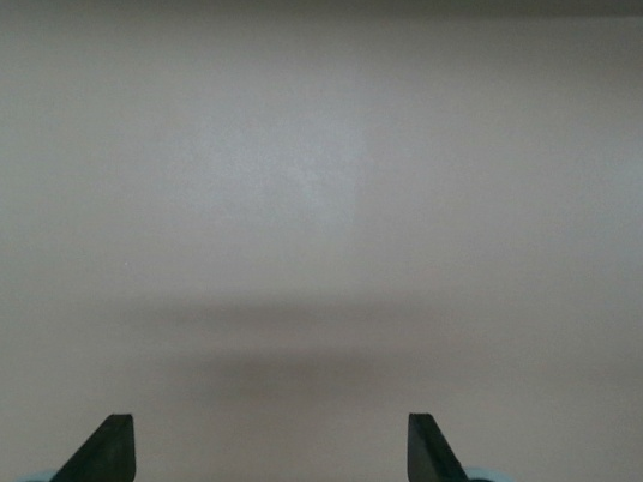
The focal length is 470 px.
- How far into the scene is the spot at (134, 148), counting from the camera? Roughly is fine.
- 0.53 meters.
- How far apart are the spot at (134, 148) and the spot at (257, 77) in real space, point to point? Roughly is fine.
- 0.16 meters.
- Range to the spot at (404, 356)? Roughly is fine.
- 0.57 meters.
